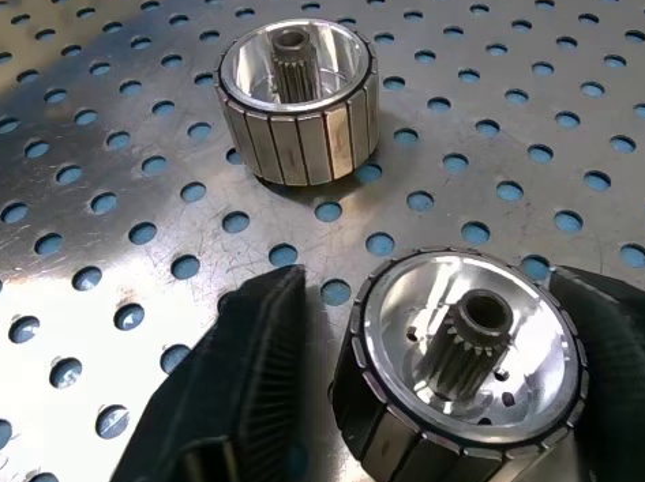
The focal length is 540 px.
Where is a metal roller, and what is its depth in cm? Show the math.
Pixel: (296, 87)
Edge pixels: (221, 102), (377, 102)
Span in pixels = 377 − 221 = 156 px
True span ≈ 3.3 cm
Depth = focal length × true span ÷ span in pixels = 540 × 3.3 ÷ 156 = 11.4 cm
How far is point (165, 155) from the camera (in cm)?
13.5
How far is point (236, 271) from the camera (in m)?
0.114
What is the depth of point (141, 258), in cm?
11.7
